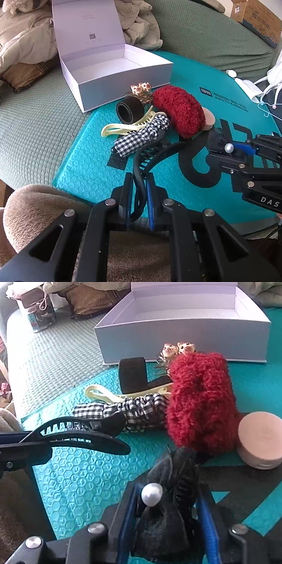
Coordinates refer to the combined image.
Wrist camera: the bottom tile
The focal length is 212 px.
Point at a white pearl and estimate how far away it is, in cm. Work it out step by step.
Pixel: (150, 494)
Edge pixels: (152, 482), (152, 507)
Apparent size = 507 - 482 = 25 px
True size ~ 1.1 cm
Distance = focal length * true size / apparent size = 212 * 1.1 / 25 = 9.3 cm
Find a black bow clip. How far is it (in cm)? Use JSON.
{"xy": [167, 524], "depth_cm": 8.7}
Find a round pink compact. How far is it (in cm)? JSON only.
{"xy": [265, 440], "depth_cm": 15.9}
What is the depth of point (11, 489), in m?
0.17
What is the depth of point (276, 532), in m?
0.13
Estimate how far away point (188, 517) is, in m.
0.10
